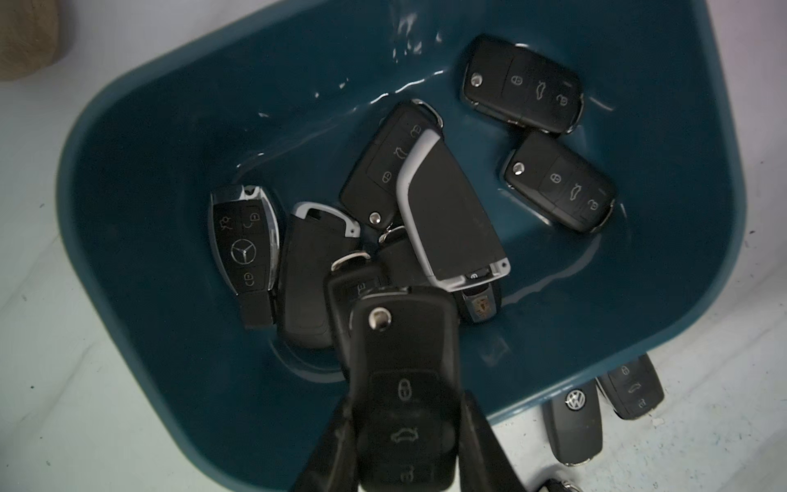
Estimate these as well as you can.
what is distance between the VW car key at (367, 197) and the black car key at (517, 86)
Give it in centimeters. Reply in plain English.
9.3 centimetres
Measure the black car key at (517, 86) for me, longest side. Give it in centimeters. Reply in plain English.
around 6.7 centimetres
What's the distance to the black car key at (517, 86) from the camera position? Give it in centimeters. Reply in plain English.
14.1 centimetres or so.
